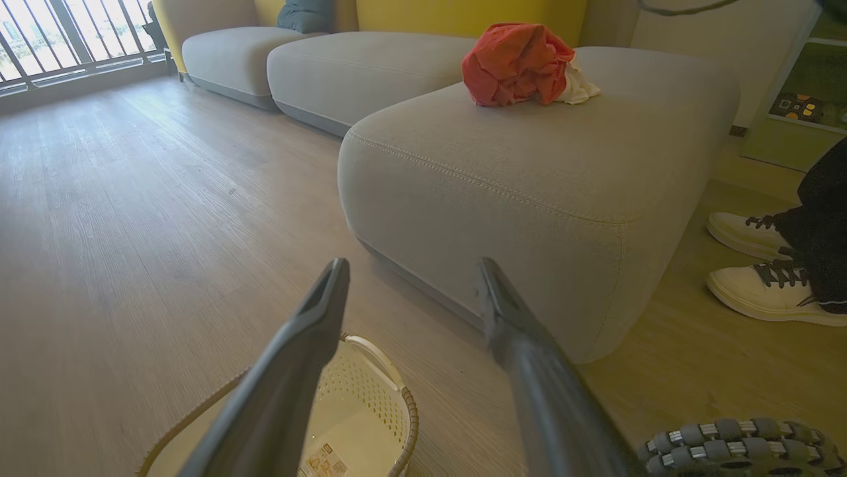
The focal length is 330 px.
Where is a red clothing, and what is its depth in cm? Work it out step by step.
Position in the image: (519, 57)
Opposite edges: (462, 64), (566, 64)
Size in the image = 566 - 462 = 104 px
Actual size ≈ 16.2 cm
Distance = focal length · actual size / size in the image = 330 · 16.2 / 104 = 51.4 cm
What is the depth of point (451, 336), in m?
0.635
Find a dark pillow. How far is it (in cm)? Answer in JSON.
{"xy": [310, 18], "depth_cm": 170.1}
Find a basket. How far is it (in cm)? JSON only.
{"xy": [360, 441], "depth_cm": 48.2}
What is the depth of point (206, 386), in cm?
57.0
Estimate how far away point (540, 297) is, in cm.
41.5
